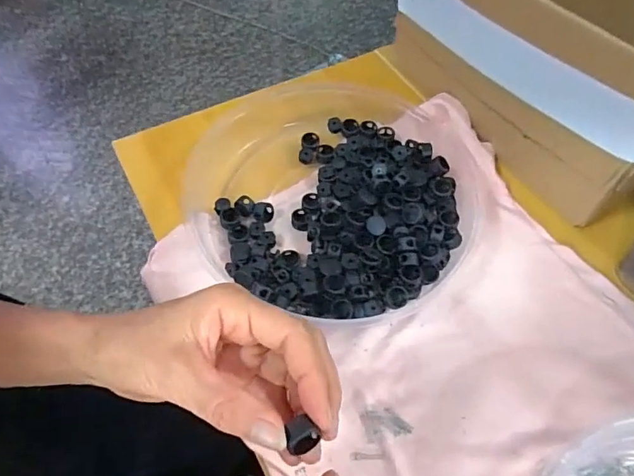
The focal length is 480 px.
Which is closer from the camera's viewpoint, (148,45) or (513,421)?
(513,421)

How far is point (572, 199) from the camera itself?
401 millimetres

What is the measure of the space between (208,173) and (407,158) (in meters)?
0.177

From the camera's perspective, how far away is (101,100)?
124.1cm

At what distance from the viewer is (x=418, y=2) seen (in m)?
0.458

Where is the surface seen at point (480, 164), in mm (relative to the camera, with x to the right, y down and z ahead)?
(147, -66, 430)

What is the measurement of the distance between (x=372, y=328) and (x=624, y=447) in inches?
7.07

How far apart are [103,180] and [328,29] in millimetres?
772

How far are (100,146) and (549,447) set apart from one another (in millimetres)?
1102

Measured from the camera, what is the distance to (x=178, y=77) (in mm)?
1280

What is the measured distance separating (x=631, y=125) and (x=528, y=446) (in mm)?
233

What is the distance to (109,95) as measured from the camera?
1245 millimetres

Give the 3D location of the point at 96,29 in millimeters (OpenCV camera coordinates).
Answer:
(-604, -568, 1312)

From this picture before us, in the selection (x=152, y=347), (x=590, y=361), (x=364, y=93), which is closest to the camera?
(x=152, y=347)

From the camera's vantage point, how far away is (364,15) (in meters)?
1.465

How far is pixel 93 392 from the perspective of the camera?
0.381 m

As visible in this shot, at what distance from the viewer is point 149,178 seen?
421 mm

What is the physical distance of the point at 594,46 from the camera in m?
0.322

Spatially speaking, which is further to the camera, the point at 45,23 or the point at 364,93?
the point at 45,23

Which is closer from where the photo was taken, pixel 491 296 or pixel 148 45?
pixel 491 296

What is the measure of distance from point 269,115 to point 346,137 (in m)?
0.075

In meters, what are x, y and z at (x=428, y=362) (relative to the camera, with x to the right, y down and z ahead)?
(0.081, 0.089, 0.344)

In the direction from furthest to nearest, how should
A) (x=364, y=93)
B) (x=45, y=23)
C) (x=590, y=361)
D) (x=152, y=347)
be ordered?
(x=45, y=23) → (x=364, y=93) → (x=590, y=361) → (x=152, y=347)
